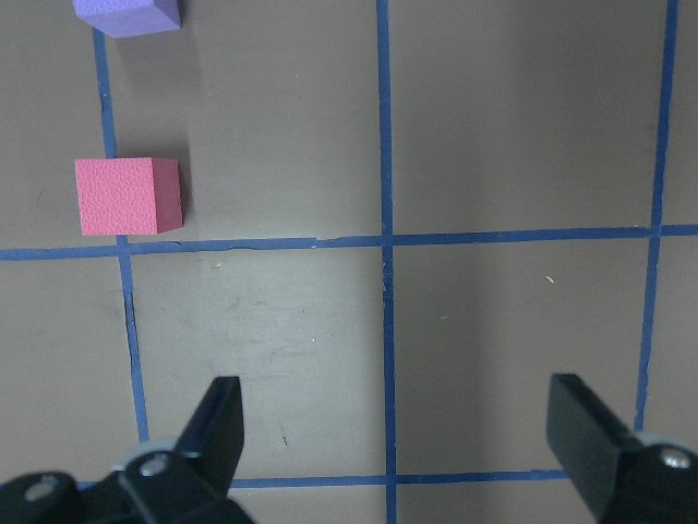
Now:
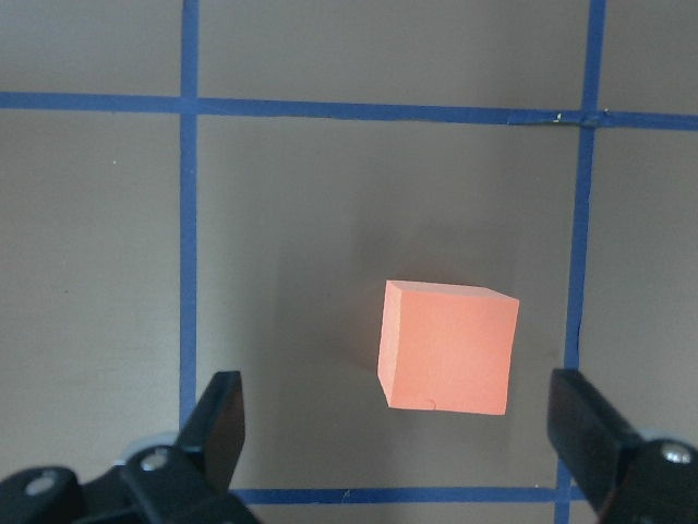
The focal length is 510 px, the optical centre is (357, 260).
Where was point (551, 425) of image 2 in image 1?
on the gripper
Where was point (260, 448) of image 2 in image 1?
[436, 205]
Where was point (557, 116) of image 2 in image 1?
out of view
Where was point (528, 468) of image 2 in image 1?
[628, 215]
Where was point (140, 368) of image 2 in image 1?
[352, 150]
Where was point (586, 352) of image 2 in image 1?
[672, 126]
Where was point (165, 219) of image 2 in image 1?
[367, 39]
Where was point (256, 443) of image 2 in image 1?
[434, 202]
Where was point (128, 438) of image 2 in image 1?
[345, 201]
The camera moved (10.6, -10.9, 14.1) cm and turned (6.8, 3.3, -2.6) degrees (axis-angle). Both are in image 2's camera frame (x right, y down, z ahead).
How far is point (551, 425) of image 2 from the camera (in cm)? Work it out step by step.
Same point in image 1: it moves with the camera, so can't triangulate
Depth ≈ 14.3 cm
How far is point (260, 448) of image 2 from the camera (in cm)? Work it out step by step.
Same point in image 1: (436, 205)
Lens distortion: small
Without the rotation = (436, 205) rotated by (-6.8, -3.3, 2.6) degrees = (407, 269)
Parallax in y = 269 - 448 = -179 px
Pixels from centre = 269 - 260 = 9 px
Depth = (focal length · move down - pixels from centre · move ahead) / parallax = (510 · (-10.9) - 9 · 14.1) / (-179) = (-5559 - 126.9) / (-179) = -5685.9 / (-179) = 31.8 cm
